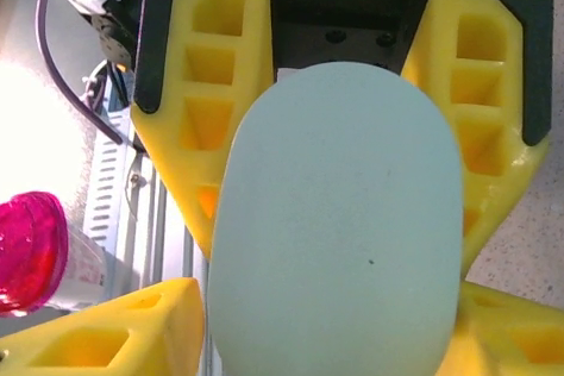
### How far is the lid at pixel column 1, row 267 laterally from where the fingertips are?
I need to move sideways to line up with the lid at pixel column 1, row 267, and the move is 0.241 m to the left.

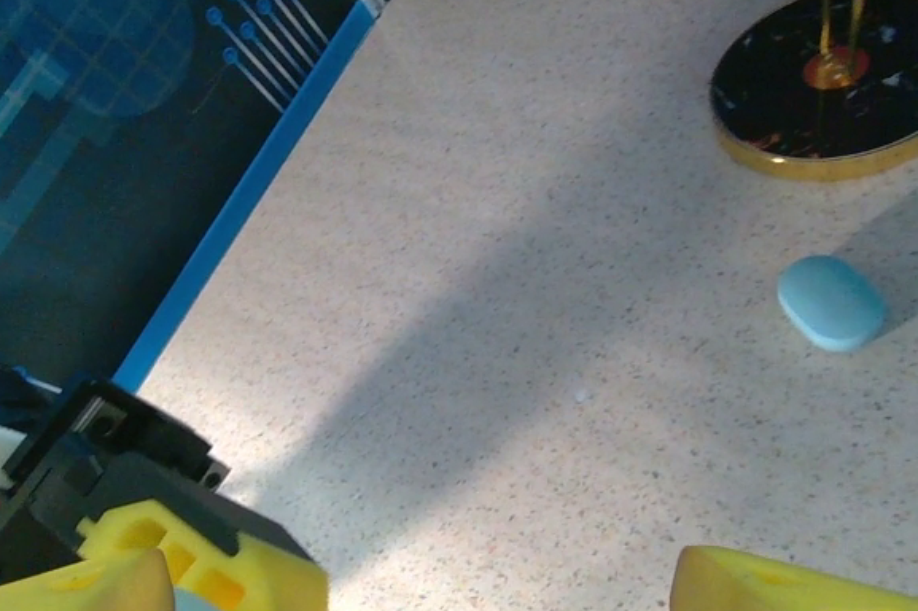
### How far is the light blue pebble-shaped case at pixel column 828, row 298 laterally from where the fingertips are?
I need to move sideways to line up with the light blue pebble-shaped case at pixel column 828, row 298, and the move is 0.235 m to the right.

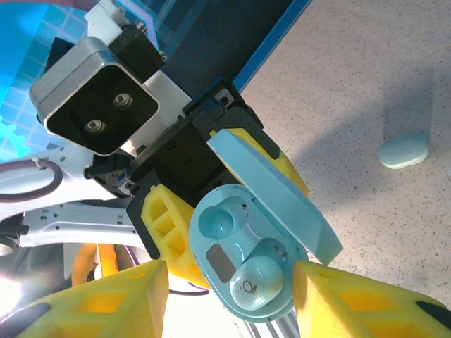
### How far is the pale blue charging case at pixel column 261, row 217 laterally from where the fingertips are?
I need to move sideways to line up with the pale blue charging case at pixel column 261, row 217, and the move is 0.012 m to the right.

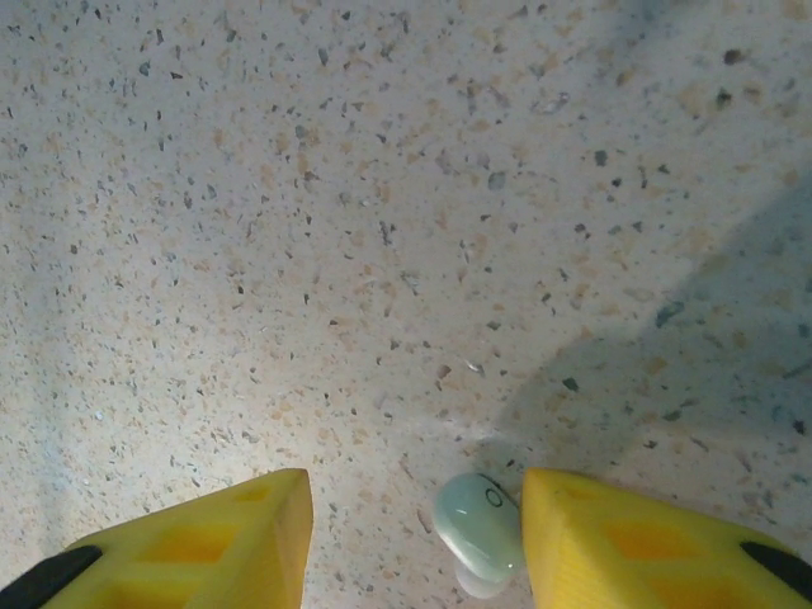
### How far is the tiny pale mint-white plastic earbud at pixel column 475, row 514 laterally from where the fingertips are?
I need to move sideways to line up with the tiny pale mint-white plastic earbud at pixel column 475, row 514, and the move is 0.012 m to the right.

